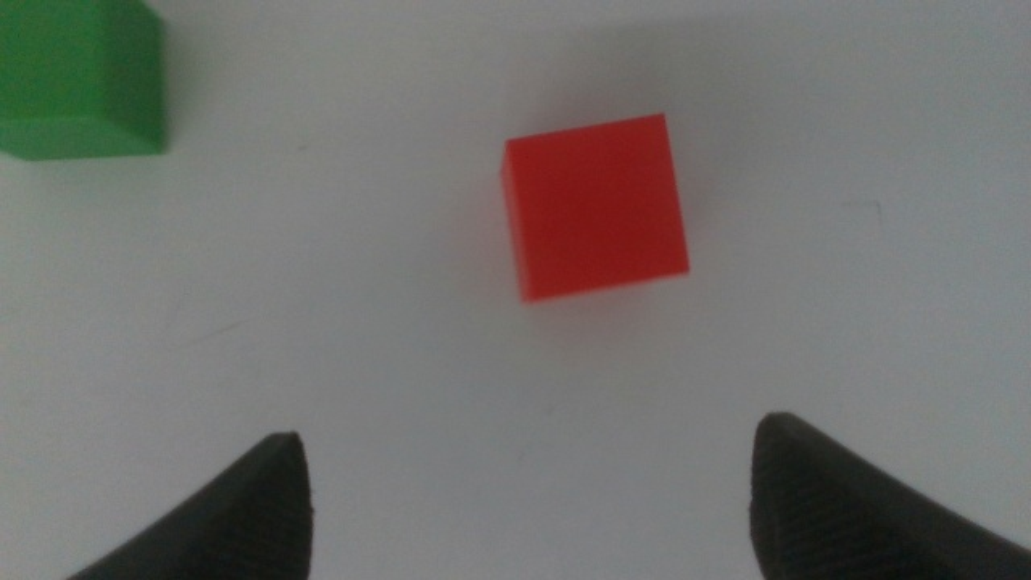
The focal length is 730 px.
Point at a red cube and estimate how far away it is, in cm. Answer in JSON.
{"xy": [596, 219], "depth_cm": 22.3}
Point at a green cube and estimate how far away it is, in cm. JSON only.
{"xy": [81, 45], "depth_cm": 22.1}
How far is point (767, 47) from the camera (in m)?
0.293
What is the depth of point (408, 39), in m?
0.278
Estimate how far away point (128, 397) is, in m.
0.261
